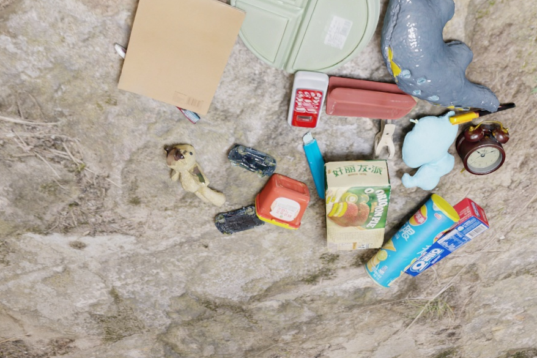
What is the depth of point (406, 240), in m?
1.095
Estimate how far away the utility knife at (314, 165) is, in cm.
105.7
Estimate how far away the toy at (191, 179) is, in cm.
104.2
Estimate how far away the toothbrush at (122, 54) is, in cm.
93.1
